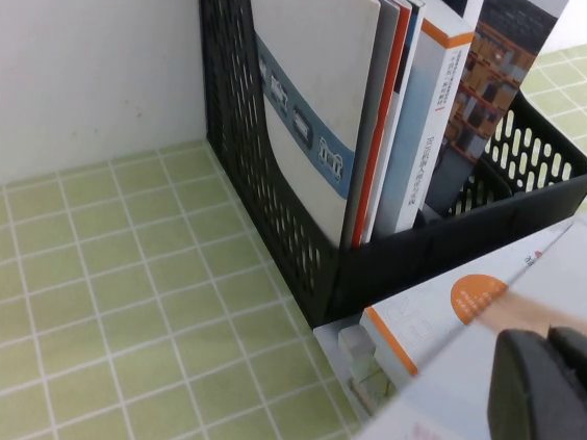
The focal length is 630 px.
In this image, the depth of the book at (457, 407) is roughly 38 centimetres.
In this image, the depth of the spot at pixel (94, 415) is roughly 47 centimetres.
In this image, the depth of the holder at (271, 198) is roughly 55 centimetres.
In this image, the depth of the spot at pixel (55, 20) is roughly 53 centimetres.
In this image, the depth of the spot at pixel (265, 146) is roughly 52 centimetres.
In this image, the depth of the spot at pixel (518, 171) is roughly 62 centimetres.
